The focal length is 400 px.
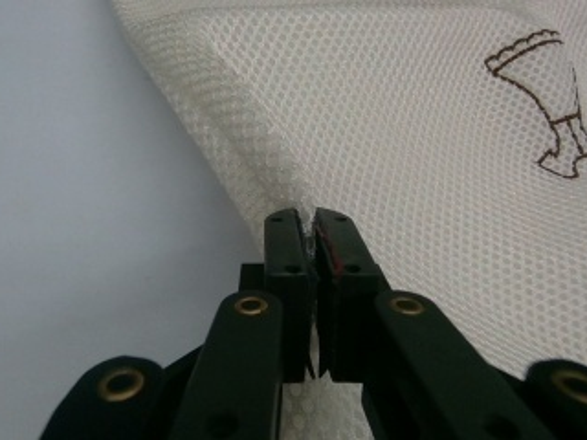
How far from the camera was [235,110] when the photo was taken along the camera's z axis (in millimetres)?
132

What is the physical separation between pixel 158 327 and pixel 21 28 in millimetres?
167

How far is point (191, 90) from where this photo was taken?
0.144 m

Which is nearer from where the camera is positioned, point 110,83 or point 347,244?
point 347,244

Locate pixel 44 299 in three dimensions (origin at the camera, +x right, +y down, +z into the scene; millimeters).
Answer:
(-89, 28, 136)

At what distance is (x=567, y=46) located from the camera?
246 millimetres

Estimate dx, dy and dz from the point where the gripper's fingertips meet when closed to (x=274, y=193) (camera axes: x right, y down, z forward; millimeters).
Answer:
(-8, -16, 16)

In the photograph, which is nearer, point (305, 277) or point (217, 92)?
point (305, 277)

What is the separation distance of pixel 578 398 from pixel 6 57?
0.236 metres

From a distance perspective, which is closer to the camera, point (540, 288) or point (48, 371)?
point (48, 371)

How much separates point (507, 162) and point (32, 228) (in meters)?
0.217

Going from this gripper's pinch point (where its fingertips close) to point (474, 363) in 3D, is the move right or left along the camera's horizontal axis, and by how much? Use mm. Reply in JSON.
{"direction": "right", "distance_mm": 25}

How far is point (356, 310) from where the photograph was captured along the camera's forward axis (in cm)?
8.0

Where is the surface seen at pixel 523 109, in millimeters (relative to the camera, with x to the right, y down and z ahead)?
(120, -58, 216)

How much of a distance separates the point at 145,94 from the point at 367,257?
0.474ft

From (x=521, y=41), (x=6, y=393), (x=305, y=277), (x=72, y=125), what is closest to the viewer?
(x=305, y=277)

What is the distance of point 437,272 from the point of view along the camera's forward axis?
0.171 metres

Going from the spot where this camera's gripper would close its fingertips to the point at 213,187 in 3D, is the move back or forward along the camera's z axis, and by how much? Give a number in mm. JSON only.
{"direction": "forward", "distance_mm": 53}

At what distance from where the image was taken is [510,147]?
208 millimetres

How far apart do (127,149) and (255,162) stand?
0.231ft

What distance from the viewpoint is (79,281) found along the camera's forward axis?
140mm

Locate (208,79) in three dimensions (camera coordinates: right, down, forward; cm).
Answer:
(-3.0, -5.0, 13.9)

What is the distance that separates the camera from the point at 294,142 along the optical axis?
17.3 centimetres

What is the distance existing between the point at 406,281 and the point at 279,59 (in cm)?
11.1

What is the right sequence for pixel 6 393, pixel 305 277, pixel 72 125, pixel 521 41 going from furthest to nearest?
pixel 521 41 > pixel 72 125 > pixel 6 393 > pixel 305 277

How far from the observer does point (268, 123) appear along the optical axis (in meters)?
0.131

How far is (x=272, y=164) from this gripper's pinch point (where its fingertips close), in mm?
30
